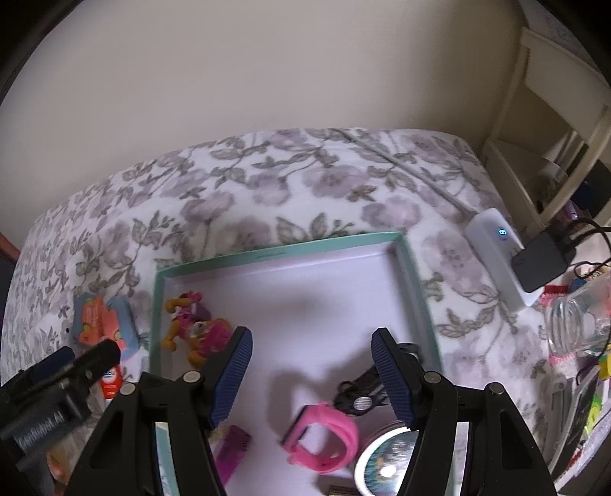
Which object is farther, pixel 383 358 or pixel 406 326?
pixel 406 326

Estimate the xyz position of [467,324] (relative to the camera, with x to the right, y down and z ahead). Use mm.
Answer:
(149, 52, 182)

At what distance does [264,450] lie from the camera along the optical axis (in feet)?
0.477

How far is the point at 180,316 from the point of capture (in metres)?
0.173

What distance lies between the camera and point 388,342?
0.097 metres

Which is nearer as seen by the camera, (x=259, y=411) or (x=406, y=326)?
(x=259, y=411)

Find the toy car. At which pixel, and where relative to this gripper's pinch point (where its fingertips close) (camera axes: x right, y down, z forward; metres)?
(359,397), offset (0.031, 0.048, 0.007)

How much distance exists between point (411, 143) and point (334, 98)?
0.451ft

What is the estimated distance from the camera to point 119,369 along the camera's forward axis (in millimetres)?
178

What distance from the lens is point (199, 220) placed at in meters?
0.251

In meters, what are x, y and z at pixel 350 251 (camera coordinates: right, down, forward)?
(0.037, -0.015, 0.209)

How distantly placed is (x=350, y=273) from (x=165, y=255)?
20.4cm

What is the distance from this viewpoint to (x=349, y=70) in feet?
0.829

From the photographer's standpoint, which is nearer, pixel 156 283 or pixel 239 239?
pixel 156 283

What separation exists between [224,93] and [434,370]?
0.433m

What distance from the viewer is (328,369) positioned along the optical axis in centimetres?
17.4

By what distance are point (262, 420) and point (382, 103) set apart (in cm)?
44.1

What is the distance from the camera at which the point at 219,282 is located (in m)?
0.212

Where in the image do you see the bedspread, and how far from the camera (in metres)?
(267,179), 0.271 metres
